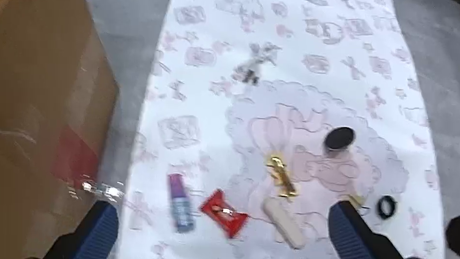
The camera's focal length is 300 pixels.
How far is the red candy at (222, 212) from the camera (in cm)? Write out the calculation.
True size ≈ 4.4 cm
Edges: (208, 198), (240, 228)
Size in the image = √((240 - 208)² + (228 - 198)²) = 44 px
Distance from the camera = focal length × true size / size in the image = 300 × 4.4 / 44 = 30.0 cm
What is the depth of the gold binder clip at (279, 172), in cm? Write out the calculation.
True size ≈ 4.9 cm
Edges: (271, 155), (290, 196)
Size in the image = √((290 - 271)² + (196 - 155)²) = 45 px
Distance from the camera = focal length × true size / size in the image = 300 × 4.9 / 45 = 32.7 cm
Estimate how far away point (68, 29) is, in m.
0.199
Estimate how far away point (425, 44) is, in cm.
43.3
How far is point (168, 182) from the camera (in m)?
0.303
